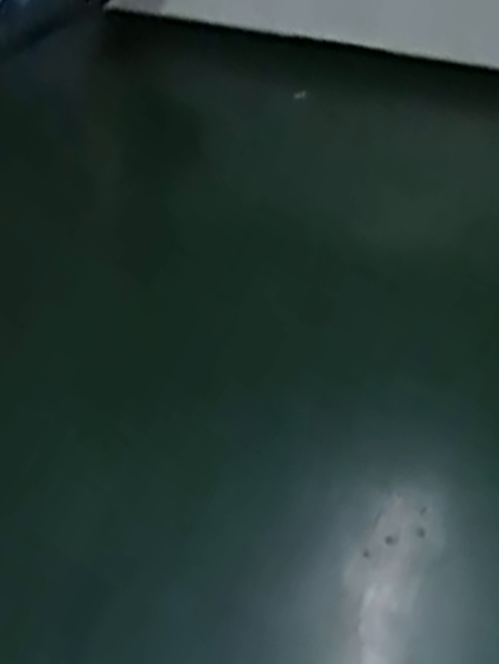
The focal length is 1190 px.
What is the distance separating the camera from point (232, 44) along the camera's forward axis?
1.662ft

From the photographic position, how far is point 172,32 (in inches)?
20.37

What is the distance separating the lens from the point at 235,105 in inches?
20.43

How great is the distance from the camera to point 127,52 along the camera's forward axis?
53.4 centimetres

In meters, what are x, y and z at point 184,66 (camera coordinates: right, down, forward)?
(-0.028, -0.116, 0.522)

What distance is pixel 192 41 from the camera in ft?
1.685

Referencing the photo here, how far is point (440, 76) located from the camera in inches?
20.31

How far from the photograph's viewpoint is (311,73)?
50.3cm

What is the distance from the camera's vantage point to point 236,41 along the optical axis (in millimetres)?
506

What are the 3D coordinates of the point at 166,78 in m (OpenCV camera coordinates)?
(-0.037, -0.113, 0.530)

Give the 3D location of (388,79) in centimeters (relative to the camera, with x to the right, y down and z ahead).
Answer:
(6.1, -11.0, 51.3)

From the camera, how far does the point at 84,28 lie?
21.14 inches
